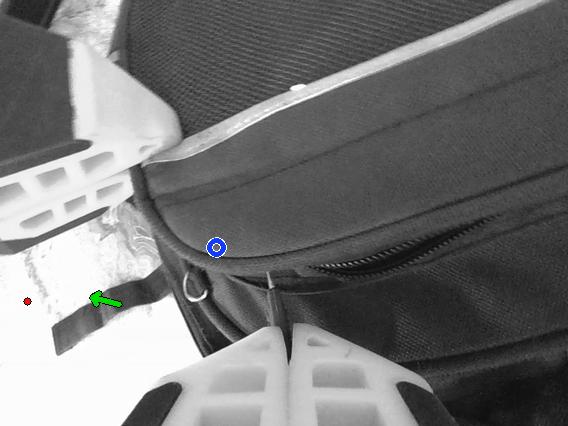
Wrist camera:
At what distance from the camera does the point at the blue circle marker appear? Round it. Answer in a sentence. Relative to the camera, the point at the blue circle marker sits at a depth of 10 centimeters.
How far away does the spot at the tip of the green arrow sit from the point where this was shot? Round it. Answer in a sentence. The spot at the tip of the green arrow lies at roughly 28 centimeters from the camera.
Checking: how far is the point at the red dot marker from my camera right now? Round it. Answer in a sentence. The z-distance from the camera to the point at the red dot marker is 30 centimeters.
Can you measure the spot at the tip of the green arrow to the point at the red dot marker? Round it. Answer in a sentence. The point at the red dot marker lies at a distance from the spot at the tip of the green arrow of about 7 centimeters.
